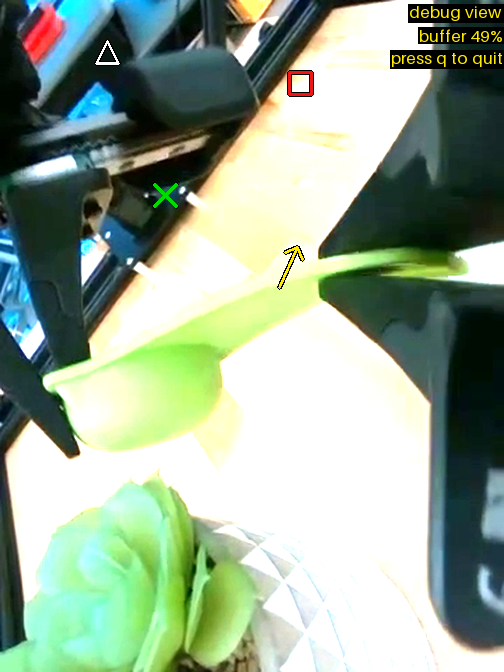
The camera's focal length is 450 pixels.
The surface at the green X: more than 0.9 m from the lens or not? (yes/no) No.
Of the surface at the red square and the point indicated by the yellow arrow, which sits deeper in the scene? The surface at the red square.
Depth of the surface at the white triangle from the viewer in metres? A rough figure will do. 0.81 m.
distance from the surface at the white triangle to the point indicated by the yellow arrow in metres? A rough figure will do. 0.67 m.
